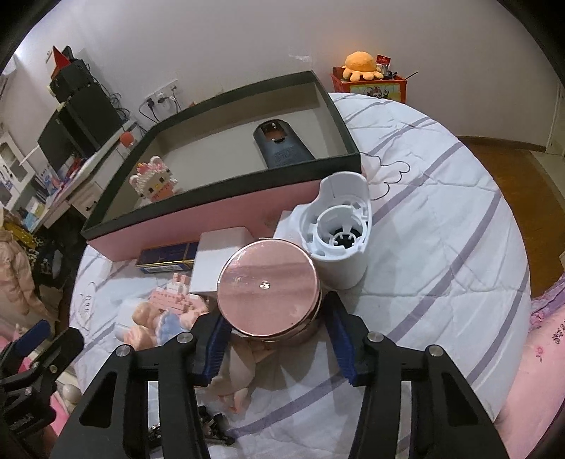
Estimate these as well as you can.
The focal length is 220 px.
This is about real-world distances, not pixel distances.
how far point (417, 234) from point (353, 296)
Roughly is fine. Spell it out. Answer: sixty-four millimetres
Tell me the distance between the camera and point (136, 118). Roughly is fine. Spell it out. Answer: nine hundred fifty-five millimetres
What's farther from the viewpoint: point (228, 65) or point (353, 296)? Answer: point (228, 65)
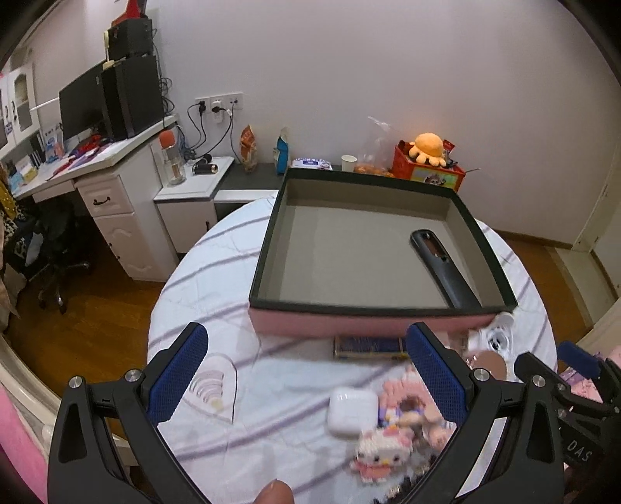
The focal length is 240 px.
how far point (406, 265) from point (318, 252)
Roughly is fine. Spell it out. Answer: one hundred sixteen millimetres
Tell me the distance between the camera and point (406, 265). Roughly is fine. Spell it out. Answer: two hundred ninety millimetres
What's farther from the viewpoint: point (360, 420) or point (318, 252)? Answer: point (318, 252)
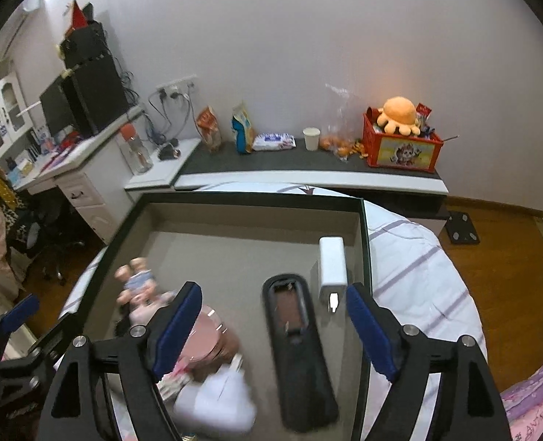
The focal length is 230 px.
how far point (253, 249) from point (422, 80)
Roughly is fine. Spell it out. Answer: one thousand fifty millimetres
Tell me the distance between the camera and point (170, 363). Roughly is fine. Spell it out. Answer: sixty-five millimetres
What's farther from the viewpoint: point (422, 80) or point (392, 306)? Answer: point (422, 80)
